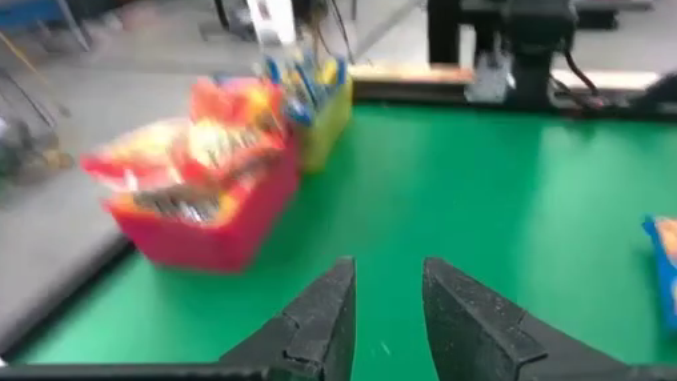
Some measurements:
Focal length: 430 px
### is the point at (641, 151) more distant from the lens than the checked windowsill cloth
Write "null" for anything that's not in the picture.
null

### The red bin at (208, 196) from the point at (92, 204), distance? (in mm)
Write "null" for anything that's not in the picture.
Approximately 2031 mm

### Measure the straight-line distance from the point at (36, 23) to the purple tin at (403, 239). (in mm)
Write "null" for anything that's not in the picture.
null

